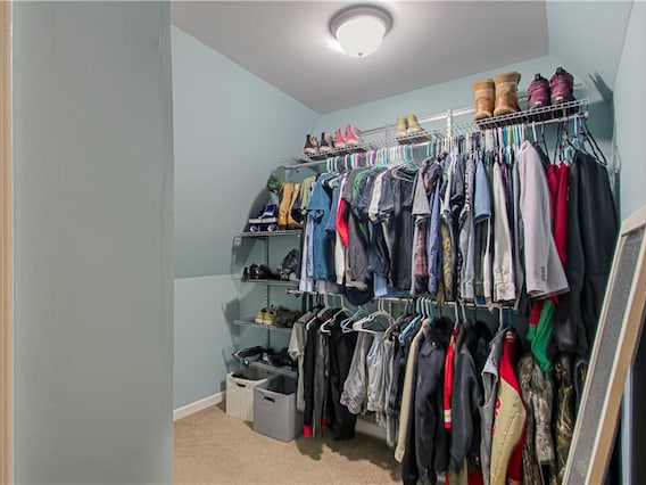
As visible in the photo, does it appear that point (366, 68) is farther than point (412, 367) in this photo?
Yes

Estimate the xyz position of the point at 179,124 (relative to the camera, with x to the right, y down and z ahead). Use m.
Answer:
(-0.88, -0.72, 2.21)

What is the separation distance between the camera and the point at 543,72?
227cm

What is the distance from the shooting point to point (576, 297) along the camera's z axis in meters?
1.56

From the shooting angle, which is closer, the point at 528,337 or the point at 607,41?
the point at 607,41

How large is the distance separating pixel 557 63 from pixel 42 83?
264 centimetres

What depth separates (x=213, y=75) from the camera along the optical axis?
221 cm

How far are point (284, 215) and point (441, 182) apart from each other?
4.16ft

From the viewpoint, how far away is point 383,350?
2.17 meters

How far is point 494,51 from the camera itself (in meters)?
2.19

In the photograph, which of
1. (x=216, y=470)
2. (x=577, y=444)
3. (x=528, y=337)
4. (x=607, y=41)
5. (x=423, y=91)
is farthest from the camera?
(x=423, y=91)

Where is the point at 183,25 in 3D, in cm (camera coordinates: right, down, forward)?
(-74, -115, 192)

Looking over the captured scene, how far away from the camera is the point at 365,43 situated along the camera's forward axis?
1.88 meters

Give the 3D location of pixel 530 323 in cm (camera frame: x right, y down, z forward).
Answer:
(98, 39, 172)

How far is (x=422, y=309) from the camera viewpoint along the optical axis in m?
2.25

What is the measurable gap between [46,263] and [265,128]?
2446 millimetres

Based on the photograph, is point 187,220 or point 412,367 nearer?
point 412,367

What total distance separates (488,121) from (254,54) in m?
1.42

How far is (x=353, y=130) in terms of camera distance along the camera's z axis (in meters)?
2.59

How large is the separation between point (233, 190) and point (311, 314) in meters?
1.13

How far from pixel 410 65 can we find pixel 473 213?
1.17 meters

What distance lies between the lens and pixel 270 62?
2.28 metres

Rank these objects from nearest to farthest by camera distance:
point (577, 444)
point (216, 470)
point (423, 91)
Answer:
point (577, 444) → point (216, 470) → point (423, 91)
